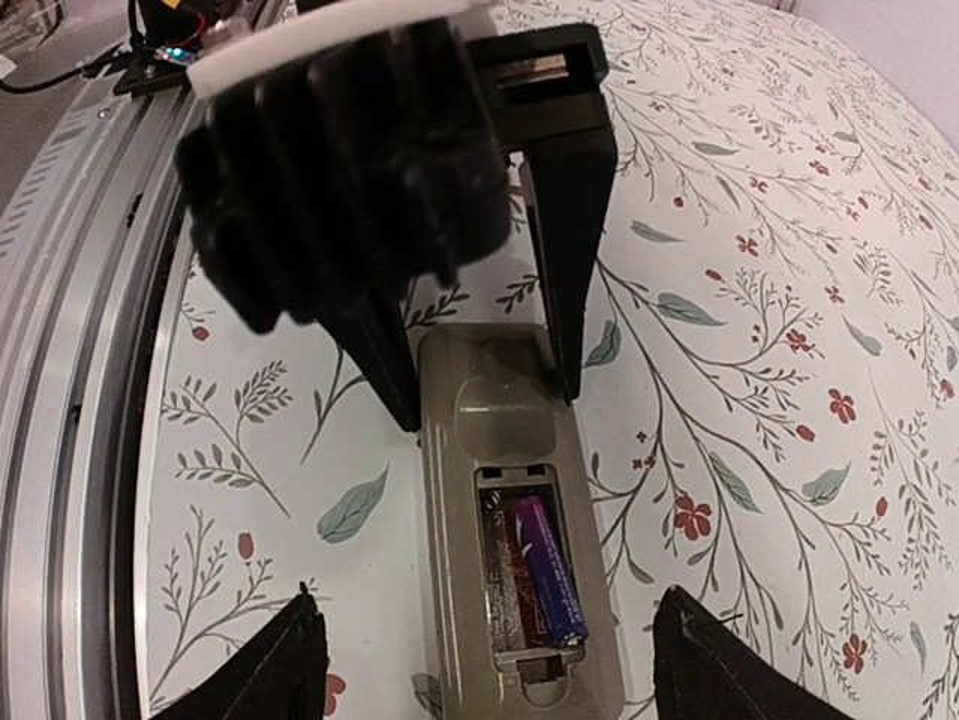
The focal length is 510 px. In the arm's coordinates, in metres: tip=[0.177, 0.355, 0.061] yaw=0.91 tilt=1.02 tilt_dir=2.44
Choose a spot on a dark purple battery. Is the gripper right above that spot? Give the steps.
Dark purple battery: at (547, 566)
Spot straight below the gripper: (480, 625)
Gap right in the picture ≈ 0.017 m
Gap up in the picture ≈ 0.016 m
Picture right, in the arm's axes = (cos(yaw), sin(yaw)) = (cos(0.91), sin(0.91)) = (0.614, 0.790)
Picture up, in the arm's axes = (-sin(yaw), cos(yaw)) = (-0.790, 0.614)
Move = gap right × picture right + gap up × picture up = 0.017 × (0.614, 0.790) + 0.016 × (-0.790, 0.614) = (-0.002, 0.023) m
New position = tip + move = (0.177, 0.355) + (-0.002, 0.023) = (0.175, 0.378) m
Length of the move = √((-0.002)² + 0.023²) = 0.023 m
Lined up (within 0.02 m)? 0.023 ≥ 0.02, so no
